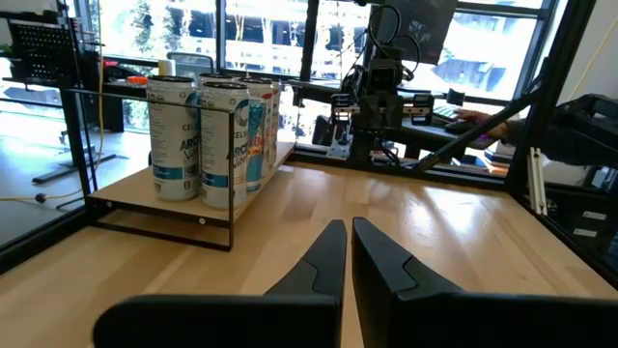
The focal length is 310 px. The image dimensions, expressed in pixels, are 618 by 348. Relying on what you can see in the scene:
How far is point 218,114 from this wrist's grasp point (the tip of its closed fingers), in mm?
283

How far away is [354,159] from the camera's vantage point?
29.45 inches

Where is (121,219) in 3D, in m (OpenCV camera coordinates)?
(-0.266, 0.059, 0.433)

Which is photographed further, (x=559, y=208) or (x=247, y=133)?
(x=559, y=208)

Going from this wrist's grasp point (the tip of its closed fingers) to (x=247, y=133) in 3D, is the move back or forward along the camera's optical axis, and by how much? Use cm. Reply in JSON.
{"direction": "forward", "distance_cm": 27.4}

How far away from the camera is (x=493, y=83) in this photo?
3.163 metres

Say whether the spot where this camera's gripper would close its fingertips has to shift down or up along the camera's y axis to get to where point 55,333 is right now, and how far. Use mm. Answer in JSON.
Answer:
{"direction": "down", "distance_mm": 113}

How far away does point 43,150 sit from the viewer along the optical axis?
2.704 metres

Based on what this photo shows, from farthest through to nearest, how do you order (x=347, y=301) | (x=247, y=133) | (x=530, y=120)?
(x=530, y=120) → (x=247, y=133) → (x=347, y=301)

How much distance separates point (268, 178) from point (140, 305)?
509 mm

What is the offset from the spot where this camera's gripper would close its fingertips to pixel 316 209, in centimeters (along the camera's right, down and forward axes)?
(-0.3, 3.5, 42.4)

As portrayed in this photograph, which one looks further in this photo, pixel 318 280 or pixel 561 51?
pixel 561 51

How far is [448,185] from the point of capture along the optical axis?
726 millimetres

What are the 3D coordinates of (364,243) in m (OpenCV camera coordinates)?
(0.014, 0.017, 0.083)

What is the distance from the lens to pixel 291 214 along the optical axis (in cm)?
50.8

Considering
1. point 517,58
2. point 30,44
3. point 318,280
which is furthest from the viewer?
point 517,58

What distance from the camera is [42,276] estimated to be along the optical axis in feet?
1.050

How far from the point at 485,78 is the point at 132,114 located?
364.6 centimetres

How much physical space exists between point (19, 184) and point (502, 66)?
419.6 centimetres

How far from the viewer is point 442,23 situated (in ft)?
4.194

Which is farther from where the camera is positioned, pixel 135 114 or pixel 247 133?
pixel 135 114

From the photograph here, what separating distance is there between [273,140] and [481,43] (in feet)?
10.842

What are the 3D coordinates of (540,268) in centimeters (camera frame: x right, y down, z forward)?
(32.3, 12.8, 43.7)

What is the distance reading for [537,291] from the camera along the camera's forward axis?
0.387 metres

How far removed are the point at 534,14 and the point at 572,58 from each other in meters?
3.174

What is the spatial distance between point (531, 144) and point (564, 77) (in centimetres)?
14.1

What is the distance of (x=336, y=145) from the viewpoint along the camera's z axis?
0.832m
